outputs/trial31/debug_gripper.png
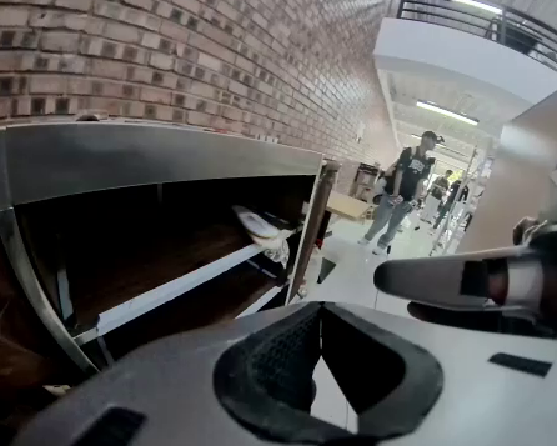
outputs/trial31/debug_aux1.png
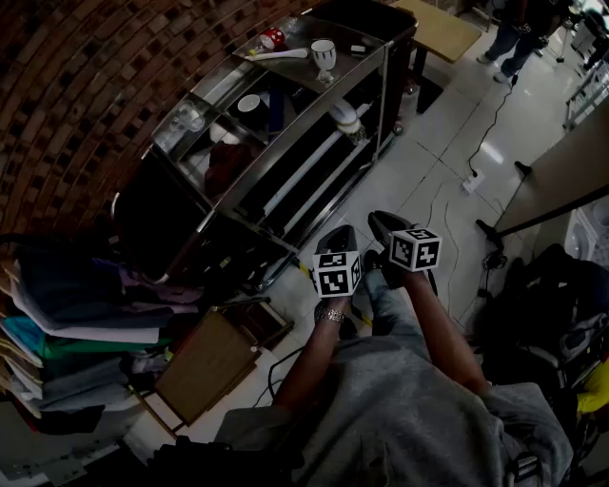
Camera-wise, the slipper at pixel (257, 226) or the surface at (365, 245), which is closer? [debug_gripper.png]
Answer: The slipper at pixel (257, 226)
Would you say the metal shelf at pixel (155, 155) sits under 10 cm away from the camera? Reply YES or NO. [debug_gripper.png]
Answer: NO
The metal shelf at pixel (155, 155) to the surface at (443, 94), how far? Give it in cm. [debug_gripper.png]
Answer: 407.4 cm
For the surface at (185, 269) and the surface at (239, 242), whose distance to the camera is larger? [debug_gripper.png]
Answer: The surface at (239, 242)
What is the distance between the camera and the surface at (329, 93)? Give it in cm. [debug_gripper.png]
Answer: 135.4 cm
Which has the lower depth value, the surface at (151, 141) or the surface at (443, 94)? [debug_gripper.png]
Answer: The surface at (151, 141)
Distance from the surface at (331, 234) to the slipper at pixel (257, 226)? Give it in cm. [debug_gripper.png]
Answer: 217.7 cm
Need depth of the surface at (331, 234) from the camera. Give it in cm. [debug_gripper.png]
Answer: 262.2 cm
